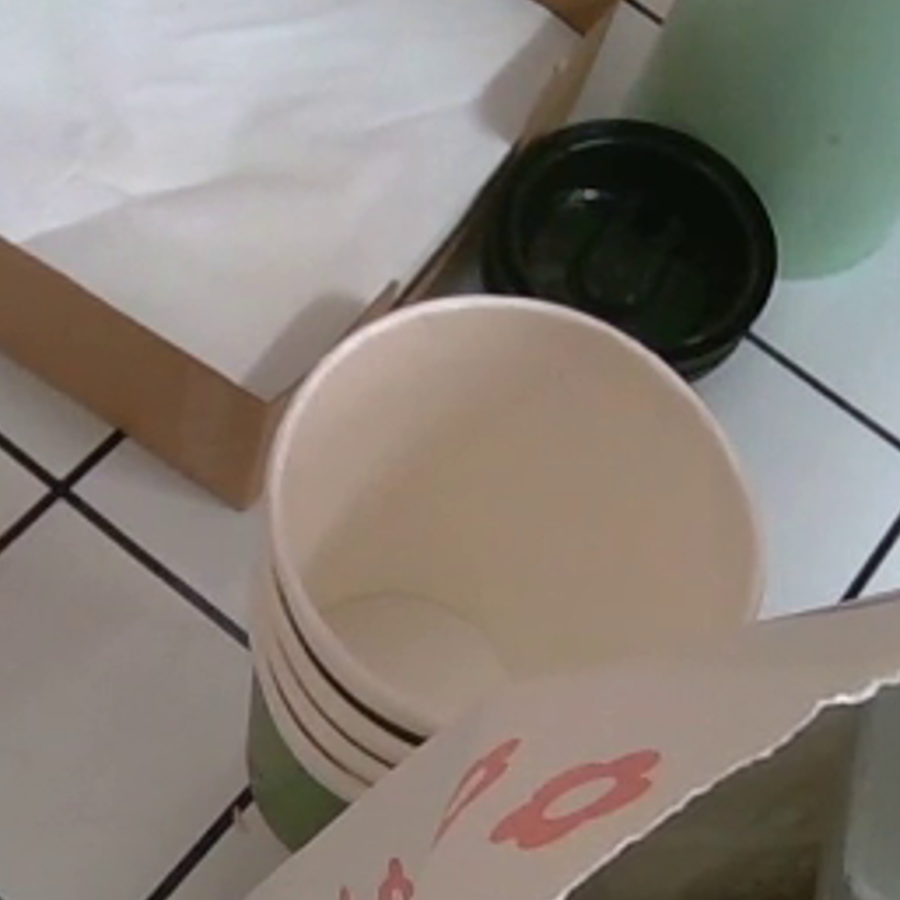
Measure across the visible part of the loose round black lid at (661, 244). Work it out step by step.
True size ≈ 9.2 cm
Endpoints: (499, 175), (769, 291)
Apparent size = sqrt((769 - 499)^2 + (291 - 175)^2) = 294 px
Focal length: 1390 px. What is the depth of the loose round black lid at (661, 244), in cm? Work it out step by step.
Depth = focal length * true size / apparent size = 1390 * 9.2 / 294 = 43.5 cm
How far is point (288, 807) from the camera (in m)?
0.330
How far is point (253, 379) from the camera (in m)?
0.386
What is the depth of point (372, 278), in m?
0.406
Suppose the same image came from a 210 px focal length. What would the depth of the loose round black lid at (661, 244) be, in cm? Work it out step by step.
Depth = focal length * true size / apparent size = 210 * 9.2 / 294 = 6.6 cm
